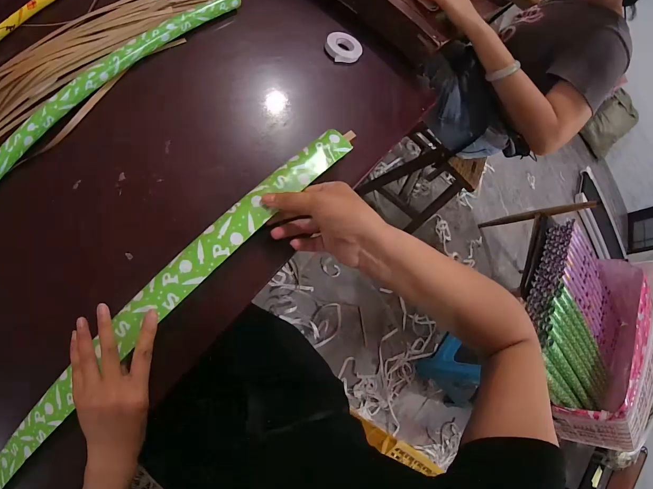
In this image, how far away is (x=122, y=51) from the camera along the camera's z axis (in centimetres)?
28.7

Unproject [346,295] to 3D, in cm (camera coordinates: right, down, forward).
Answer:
(7.7, 19.1, 122.2)

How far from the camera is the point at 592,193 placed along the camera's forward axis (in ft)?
6.699

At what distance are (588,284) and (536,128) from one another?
932 mm

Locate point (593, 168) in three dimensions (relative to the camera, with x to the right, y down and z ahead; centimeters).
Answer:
(264.1, -77.5, 231.2)

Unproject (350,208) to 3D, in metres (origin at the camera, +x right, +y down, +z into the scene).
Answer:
(0.021, -0.032, 0.291)

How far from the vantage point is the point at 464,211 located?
58.53 inches

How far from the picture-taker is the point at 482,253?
1512mm

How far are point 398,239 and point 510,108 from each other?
14.56 inches

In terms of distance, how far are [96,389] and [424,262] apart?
1.028ft

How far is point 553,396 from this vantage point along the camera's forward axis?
0.760m

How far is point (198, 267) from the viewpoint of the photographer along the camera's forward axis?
28.4 cm

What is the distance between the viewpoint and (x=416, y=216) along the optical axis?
117.7 cm

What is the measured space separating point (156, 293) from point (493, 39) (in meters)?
0.585

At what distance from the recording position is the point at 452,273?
0.293 m

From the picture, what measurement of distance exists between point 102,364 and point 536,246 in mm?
1346

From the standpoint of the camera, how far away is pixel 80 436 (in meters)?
0.202

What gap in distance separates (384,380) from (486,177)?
1.209 meters
